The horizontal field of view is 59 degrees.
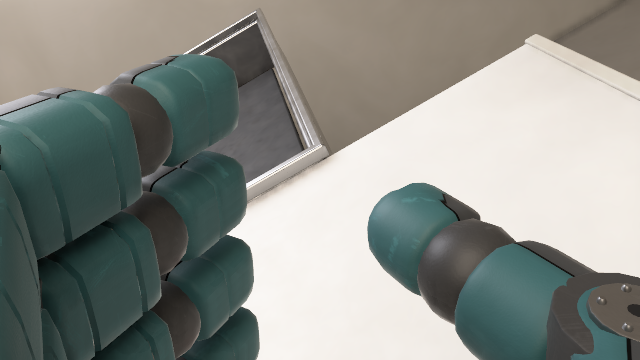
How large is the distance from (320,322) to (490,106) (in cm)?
28.1

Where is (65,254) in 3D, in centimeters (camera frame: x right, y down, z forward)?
(-5.2, 1.5, 11.4)

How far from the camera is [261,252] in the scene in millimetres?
566

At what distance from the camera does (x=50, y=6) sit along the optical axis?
195.5 cm

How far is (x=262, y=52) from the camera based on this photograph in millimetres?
1343

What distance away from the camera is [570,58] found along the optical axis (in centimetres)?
55.8

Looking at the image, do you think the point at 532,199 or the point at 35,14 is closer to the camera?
the point at 532,199

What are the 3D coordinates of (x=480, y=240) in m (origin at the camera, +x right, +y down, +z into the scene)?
(0.040, 0.015, 0.141)

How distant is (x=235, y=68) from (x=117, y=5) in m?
0.898

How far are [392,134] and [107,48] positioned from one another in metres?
1.729

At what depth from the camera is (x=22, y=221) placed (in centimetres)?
8.8

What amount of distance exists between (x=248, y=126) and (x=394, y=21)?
1274mm

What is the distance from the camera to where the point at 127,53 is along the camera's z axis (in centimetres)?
207.7

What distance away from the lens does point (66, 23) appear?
6.530 feet

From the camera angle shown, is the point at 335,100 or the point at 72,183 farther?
the point at 335,100

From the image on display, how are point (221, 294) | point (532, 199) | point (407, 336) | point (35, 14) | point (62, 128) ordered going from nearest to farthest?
point (62, 128), point (221, 294), point (407, 336), point (532, 199), point (35, 14)

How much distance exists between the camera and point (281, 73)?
0.945 meters

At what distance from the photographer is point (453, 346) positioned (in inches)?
14.66

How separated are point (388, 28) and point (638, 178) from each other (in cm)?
191.0

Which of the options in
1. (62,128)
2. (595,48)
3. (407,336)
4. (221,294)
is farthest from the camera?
(595,48)

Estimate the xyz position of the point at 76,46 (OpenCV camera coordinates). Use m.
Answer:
(-0.882, -0.483, 2.033)

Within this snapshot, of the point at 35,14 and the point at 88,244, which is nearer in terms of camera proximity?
the point at 88,244

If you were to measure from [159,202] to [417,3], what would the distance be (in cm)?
220.9
